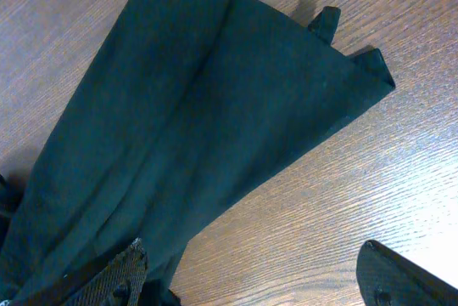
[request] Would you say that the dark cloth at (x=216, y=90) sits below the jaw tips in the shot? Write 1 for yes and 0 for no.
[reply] 0
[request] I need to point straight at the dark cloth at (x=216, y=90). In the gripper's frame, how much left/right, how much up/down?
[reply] 1.2 inches left, 0.8 inches up
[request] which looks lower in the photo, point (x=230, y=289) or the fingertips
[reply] point (x=230, y=289)
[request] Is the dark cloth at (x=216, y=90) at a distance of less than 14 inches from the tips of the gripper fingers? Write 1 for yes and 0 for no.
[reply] 1
